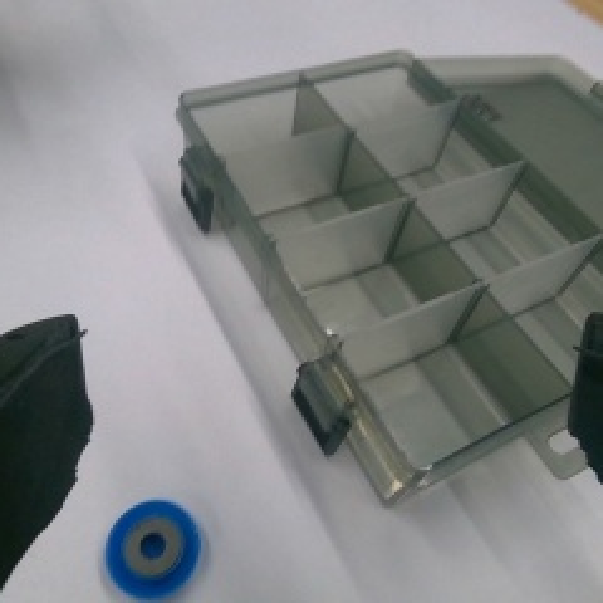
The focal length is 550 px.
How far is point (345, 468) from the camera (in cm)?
19.7
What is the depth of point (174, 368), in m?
0.215
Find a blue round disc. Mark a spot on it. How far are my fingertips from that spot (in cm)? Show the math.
Where the fingertips would meet: at (323, 333), depth ≈ 11.2 cm
Blue round disc: at (154, 538), depth ≈ 17.3 cm
Forward = object depth - fingertip depth = 17.3 - 11.2 = 6.1 cm
Right of the fingertips ≈ -4.9 cm
Down from the fingertips ≈ 6.9 cm
Total distance = √(forward² + right² + down²) = √(6.1² + (-4.9)² + 6.9²) = 10.4 cm
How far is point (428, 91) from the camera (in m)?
0.287
